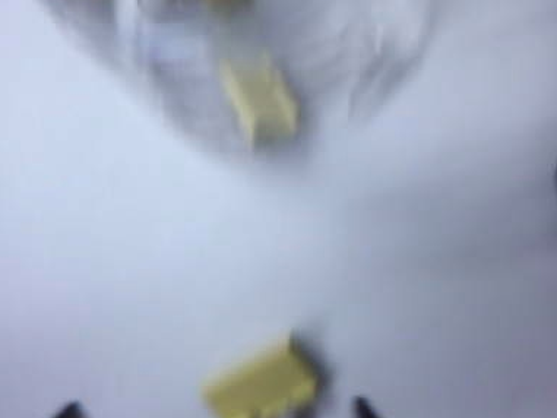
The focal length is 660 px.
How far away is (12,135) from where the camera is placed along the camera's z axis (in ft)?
0.722

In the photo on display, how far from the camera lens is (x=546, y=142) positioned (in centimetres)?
17.4

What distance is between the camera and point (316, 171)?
0.618 feet

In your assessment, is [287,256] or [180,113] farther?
[180,113]

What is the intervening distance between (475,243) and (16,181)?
0.464ft

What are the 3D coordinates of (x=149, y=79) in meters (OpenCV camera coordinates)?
(-0.041, -0.042, 0.212)

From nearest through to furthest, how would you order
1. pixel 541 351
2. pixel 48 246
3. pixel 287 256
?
pixel 541 351, pixel 287 256, pixel 48 246

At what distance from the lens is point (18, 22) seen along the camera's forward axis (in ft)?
0.775

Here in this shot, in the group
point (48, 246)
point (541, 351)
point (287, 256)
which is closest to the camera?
point (541, 351)

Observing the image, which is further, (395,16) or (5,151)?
(5,151)

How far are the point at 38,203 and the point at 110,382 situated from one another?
61mm

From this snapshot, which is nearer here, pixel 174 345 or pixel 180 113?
pixel 174 345

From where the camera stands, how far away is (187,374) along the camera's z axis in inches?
7.05

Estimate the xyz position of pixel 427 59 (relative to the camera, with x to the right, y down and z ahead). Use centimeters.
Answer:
(4.4, -4.4, 19.1)

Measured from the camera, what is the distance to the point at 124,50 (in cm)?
22.0

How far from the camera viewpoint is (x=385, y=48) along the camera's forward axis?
19.5 centimetres

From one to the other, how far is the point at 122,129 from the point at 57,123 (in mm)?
24

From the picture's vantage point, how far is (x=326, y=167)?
0.188 meters

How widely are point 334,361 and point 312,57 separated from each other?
89mm

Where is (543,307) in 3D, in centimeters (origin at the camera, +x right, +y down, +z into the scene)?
(6.3, 2.3, 16.2)

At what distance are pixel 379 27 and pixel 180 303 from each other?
0.100 meters

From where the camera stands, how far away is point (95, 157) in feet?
0.686

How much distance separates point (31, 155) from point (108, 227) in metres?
0.040
